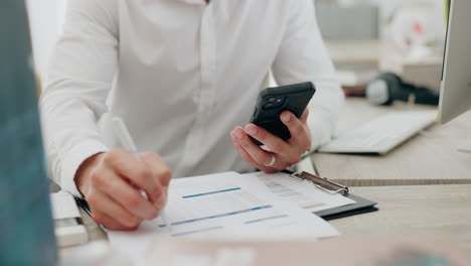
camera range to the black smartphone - 93.4 cm
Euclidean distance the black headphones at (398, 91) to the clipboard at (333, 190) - 72.2 cm
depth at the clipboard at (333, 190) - 92.4 cm
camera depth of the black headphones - 158.9 cm
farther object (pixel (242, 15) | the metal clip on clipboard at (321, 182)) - pixel (242, 15)
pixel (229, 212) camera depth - 85.4 cm
